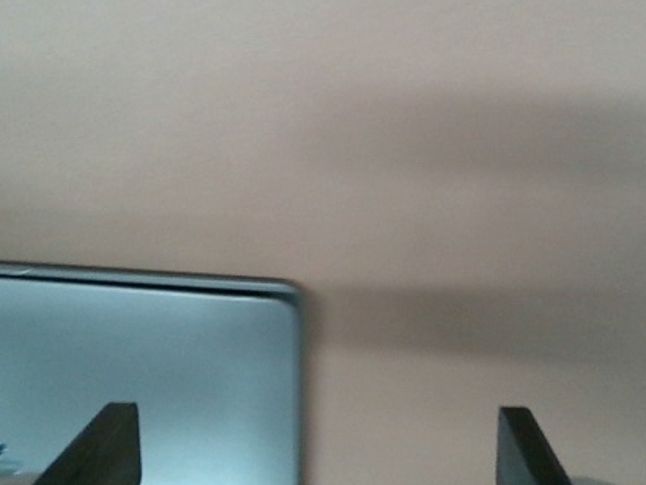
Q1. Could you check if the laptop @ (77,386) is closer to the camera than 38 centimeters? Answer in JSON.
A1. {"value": true}

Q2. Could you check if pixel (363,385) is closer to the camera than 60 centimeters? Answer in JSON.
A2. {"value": true}

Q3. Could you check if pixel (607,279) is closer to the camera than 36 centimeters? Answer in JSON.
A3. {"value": true}

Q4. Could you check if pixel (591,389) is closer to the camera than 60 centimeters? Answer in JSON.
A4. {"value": true}

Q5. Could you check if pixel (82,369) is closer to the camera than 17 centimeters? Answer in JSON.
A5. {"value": false}

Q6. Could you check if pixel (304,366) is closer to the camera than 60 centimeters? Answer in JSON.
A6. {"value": true}

